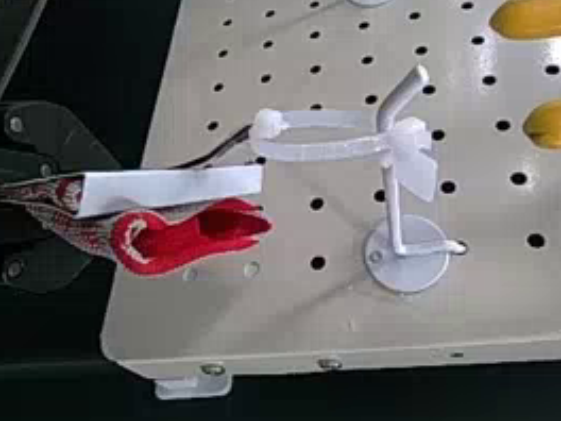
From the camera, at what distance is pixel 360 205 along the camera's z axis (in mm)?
202

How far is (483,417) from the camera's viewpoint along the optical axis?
0.189 m

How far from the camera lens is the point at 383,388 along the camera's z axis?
0.207 m

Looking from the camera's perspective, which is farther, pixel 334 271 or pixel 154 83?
pixel 154 83

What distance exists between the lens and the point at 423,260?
179 millimetres

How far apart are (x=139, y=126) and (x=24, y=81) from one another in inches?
7.30

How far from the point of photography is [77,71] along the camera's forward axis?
0.441m

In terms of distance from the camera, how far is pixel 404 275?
0.179 meters

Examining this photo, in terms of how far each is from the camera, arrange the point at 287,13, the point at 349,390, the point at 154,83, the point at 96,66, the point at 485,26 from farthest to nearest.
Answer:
the point at 96,66 > the point at 154,83 > the point at 287,13 > the point at 485,26 > the point at 349,390

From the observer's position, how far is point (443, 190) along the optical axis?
200 millimetres

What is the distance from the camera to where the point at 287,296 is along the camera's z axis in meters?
0.192

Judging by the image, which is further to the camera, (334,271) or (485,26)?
(485,26)

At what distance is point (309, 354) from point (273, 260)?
4.3cm

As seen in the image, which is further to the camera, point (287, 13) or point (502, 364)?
point (287, 13)

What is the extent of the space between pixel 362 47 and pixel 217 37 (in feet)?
0.318

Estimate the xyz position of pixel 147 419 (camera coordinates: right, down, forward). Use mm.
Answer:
(-67, 106, 240)

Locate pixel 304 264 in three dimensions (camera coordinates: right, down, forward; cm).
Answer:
(1.1, 2.3, 19.6)

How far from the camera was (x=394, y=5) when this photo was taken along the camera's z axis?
0.261 m

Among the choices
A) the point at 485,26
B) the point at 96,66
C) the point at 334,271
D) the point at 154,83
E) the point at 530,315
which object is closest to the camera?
the point at 530,315

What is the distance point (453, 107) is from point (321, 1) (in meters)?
0.120

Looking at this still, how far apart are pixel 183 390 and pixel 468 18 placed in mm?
247

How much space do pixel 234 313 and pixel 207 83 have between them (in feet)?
0.468

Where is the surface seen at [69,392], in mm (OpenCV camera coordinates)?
(-116, 100, 265)
